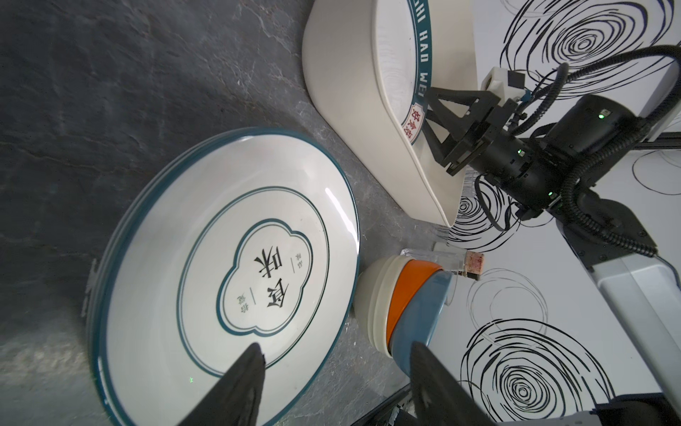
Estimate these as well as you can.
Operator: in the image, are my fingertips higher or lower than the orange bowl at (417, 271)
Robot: Lower.
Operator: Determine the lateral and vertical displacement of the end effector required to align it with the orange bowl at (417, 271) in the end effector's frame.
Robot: 3.6 inches right and 3.2 inches down.
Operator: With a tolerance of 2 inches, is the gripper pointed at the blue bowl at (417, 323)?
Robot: No.
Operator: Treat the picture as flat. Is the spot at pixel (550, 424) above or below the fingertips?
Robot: Below.
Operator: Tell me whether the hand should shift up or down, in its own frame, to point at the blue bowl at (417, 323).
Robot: Down.
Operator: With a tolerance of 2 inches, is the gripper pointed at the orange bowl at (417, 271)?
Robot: No.
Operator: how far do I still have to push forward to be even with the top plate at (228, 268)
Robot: 2.5 inches.
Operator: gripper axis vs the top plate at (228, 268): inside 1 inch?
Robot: No.
